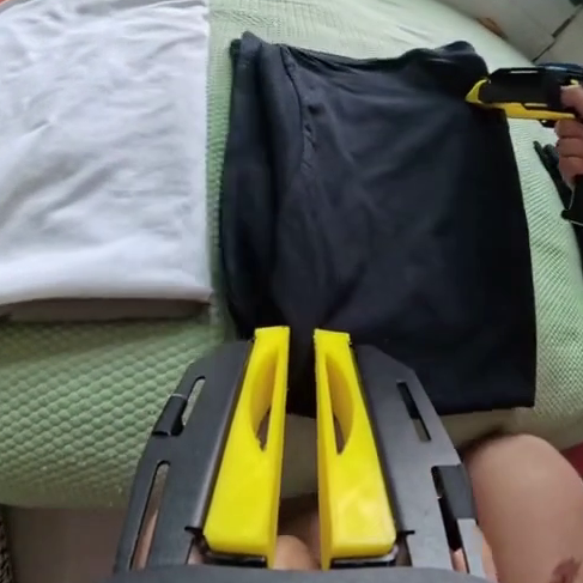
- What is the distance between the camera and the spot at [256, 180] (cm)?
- It's roughly 21.1 cm from the lens.
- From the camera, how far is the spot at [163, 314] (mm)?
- Its depth is about 184 mm.
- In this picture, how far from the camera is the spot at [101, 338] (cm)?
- I'd estimate 17.1 cm.
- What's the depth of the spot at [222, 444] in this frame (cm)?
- It's about 7.5 cm away.
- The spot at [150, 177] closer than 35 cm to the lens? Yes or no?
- yes
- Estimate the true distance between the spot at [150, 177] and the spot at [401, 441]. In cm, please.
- Close to 19.4 cm.
